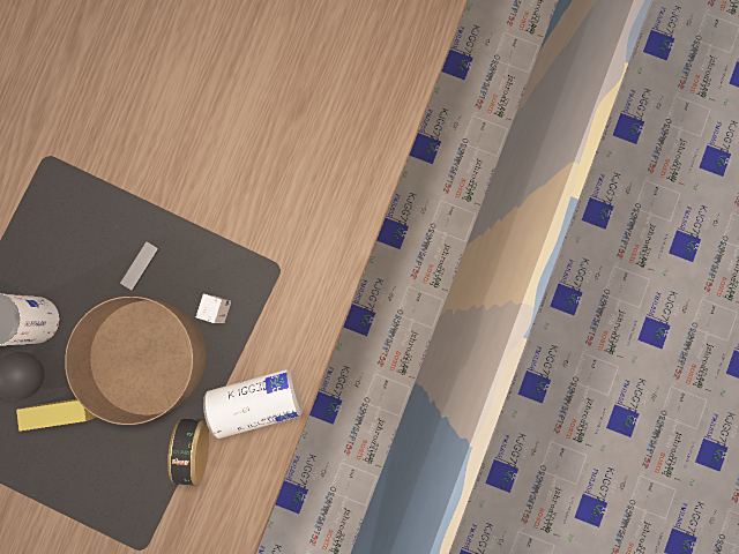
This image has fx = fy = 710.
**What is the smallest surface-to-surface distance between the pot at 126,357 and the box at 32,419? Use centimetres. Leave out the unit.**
0.6

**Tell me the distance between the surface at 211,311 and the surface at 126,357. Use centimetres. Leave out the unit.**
15.9

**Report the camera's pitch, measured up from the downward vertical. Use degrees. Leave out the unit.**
4

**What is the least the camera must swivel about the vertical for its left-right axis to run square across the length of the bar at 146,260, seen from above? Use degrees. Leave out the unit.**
31

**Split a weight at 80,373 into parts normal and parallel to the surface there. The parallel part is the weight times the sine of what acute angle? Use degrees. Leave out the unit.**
89

